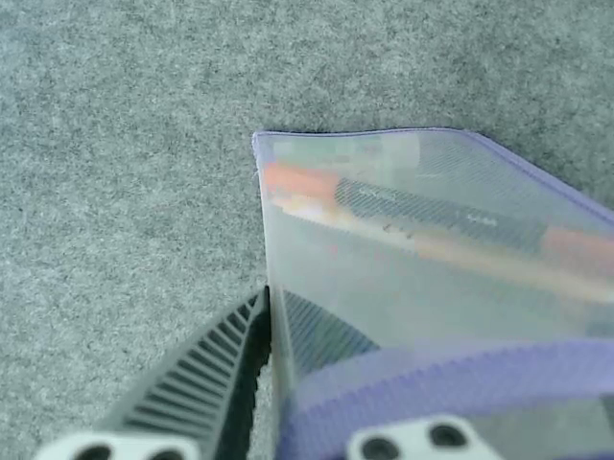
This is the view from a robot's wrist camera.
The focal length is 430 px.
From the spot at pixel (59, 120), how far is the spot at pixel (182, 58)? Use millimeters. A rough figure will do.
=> 84
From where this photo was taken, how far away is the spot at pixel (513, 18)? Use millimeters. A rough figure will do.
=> 262
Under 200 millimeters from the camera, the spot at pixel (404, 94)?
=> Nope.
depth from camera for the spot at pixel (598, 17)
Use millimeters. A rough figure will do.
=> 261
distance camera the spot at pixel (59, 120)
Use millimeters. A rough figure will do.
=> 267
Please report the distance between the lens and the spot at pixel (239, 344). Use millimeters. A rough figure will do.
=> 105
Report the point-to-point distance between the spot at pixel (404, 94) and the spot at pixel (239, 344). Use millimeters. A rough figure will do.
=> 208
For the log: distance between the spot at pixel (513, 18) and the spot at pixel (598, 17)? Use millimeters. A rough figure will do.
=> 52
